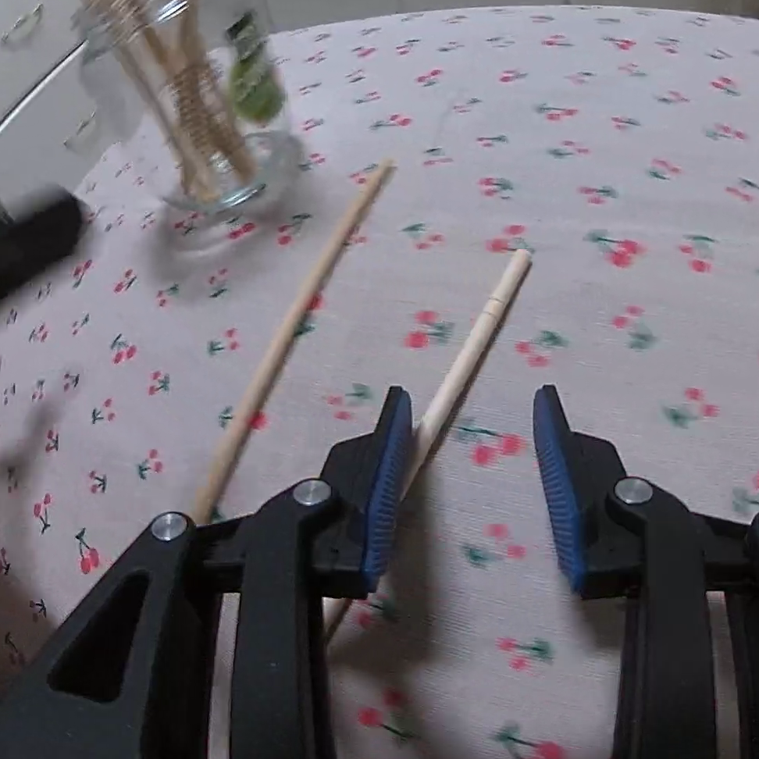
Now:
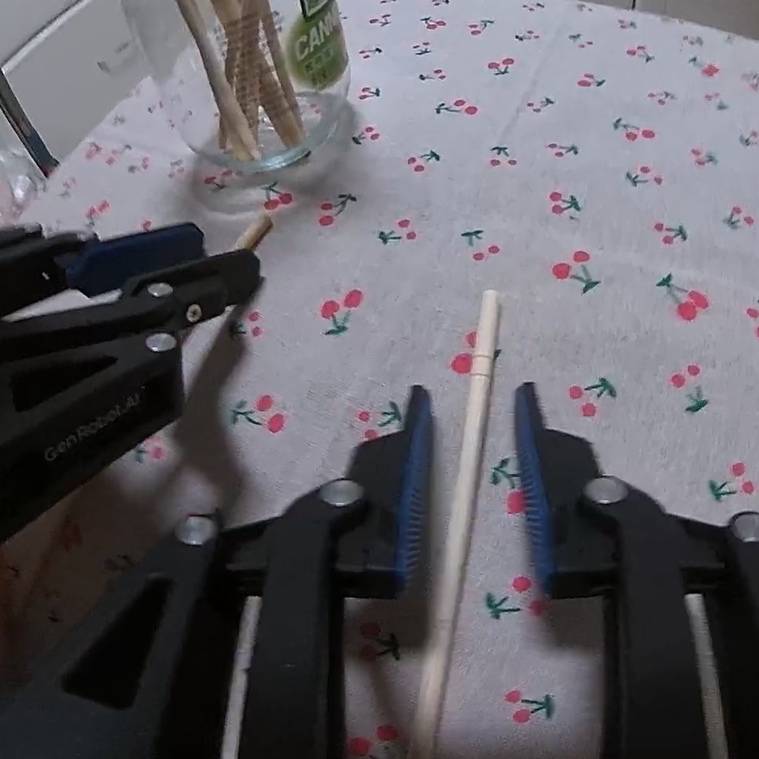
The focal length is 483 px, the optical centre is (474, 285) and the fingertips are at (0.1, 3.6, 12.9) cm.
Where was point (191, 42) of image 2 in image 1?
[146, 101]
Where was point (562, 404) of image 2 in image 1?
[514, 361]
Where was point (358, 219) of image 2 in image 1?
[314, 234]
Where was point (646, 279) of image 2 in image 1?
[582, 238]
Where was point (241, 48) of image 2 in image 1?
[187, 97]
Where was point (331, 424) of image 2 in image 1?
[306, 413]
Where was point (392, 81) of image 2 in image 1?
[332, 110]
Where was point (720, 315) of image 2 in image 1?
[657, 257]
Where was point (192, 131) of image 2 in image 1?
[159, 184]
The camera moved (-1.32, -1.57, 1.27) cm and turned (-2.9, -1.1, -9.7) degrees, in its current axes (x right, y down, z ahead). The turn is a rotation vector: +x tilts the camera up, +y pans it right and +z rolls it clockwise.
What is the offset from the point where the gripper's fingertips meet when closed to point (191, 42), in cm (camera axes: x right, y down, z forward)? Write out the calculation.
Same point in image 1: (146, 101)
Lens distortion: too large to triangulate
Depth ≈ 13.2 cm
Right of the camera ≈ -9.9 cm
Down from the camera ≈ -8.6 cm
Offset = (right, down, depth) − fingertips = (-9.9, -8.6, 13.2) − (0.1, 3.6, 12.9) = (-10.0, -12.2, 0.3) cm
If I closed now, would that point be between the fingertips? no
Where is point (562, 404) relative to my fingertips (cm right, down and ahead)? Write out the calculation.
Same point in image 1: (514, 361)
Lens distortion: small
With the camera's turn undone = (514, 361) rotated by (2.9, 1.1, 9.7) degrees = (512, 343)
Disparity in y = 343 − 404 = -61 px
Pixels from centre = 343 − 285 = 58 px
Depth = (focal length × move down − pixels from centre × move ahead) ÷ disparity = (483 × (-1.57) − 58 × 1.27) ÷ (-61) = (-758.31 − 73.66) ÷ (-61) = -831.97 ÷ (-61) = 13.6 cm
Right of the camera ≈ 2.6 cm
Down from the camera ≈ 3.5 cm
Offset = (right, down, depth) − fingertips = (2.6, 3.5, 13.6) − (0.1, 3.6, 12.9) = (2.5, -0.1, 0.7) cm
If I closed now, would that point be between the fingertips? maybe
